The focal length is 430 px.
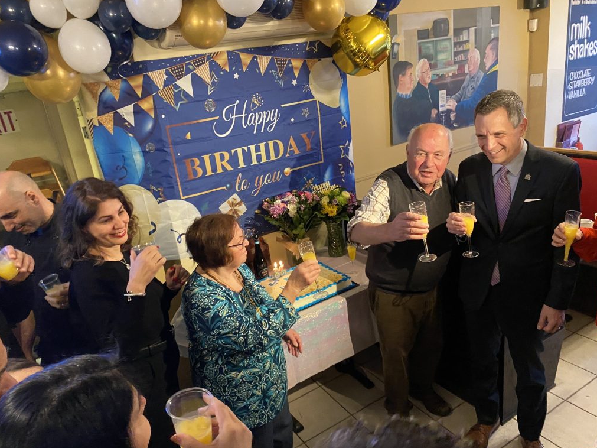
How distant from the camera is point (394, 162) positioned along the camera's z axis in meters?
4.22

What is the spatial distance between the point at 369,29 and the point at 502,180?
132cm

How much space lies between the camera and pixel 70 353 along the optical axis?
186cm

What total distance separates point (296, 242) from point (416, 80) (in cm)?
216

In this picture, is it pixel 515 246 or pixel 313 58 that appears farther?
pixel 313 58

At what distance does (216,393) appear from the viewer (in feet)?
5.93

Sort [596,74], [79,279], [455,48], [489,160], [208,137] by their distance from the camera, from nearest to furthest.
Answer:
[79,279], [489,160], [208,137], [455,48], [596,74]

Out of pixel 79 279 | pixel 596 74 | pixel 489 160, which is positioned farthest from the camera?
pixel 596 74

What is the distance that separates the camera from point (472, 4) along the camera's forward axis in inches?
170

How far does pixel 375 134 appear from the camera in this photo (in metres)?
4.00

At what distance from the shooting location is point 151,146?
245 cm

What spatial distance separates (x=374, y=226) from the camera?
2089 mm

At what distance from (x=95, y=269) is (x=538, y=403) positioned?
2.22 meters

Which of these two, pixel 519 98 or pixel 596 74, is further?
pixel 596 74

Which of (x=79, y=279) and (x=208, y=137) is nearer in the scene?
(x=79, y=279)

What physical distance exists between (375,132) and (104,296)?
2.95 metres

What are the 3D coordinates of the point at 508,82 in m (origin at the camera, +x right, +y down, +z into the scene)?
(2.47, -1.67, 5.02)

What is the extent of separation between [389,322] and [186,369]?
1.33 metres

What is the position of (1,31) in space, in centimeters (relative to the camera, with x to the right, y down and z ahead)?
(-120, -78, 173)

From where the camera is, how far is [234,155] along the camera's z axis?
274cm

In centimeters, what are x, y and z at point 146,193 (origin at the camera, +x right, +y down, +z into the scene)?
(-89, -18, 250)

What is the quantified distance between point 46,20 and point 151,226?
1.15 meters

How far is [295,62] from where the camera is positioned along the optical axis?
2832 millimetres
